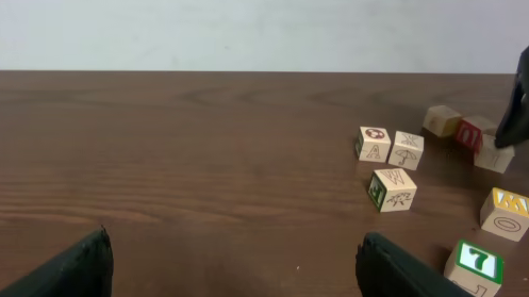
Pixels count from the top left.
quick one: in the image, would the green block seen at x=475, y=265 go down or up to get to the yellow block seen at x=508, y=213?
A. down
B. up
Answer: B
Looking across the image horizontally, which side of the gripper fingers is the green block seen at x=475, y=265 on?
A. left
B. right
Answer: B
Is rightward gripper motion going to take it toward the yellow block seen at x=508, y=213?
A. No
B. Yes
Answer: B
